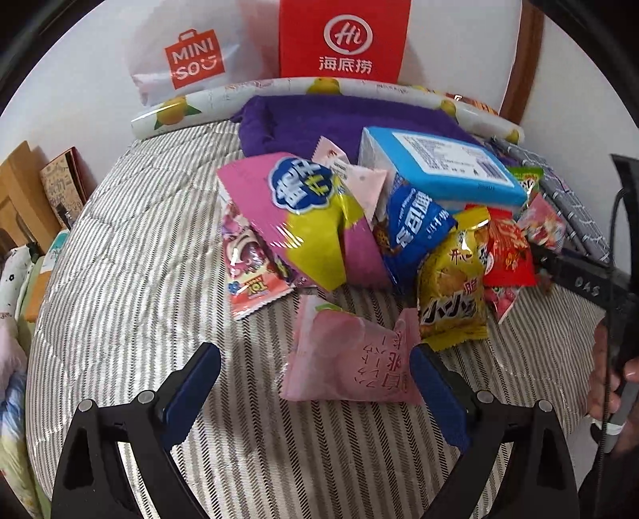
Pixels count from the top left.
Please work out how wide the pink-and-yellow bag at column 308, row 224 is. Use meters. 0.049 meters
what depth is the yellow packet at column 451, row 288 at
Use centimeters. 11.9 centimeters
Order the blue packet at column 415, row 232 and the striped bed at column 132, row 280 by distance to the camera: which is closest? The blue packet
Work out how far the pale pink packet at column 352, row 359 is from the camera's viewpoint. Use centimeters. 11.1 centimeters
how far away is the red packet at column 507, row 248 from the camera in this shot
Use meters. 0.130 meters
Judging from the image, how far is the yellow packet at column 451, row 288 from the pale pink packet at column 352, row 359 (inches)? 2.6 inches
